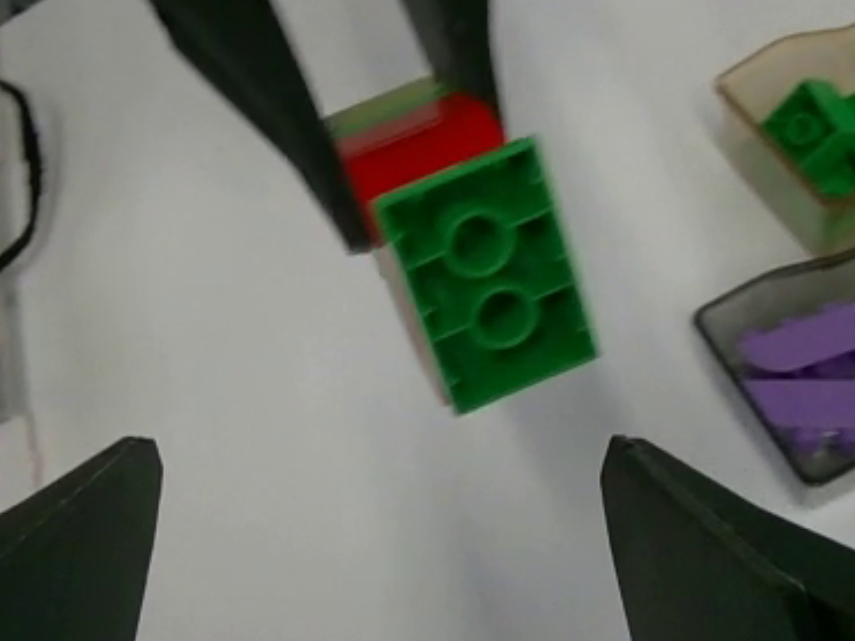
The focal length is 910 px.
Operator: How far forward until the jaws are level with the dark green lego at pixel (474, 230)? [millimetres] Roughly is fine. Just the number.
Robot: 45
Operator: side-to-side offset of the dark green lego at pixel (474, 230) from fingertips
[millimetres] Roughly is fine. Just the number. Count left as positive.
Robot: -18
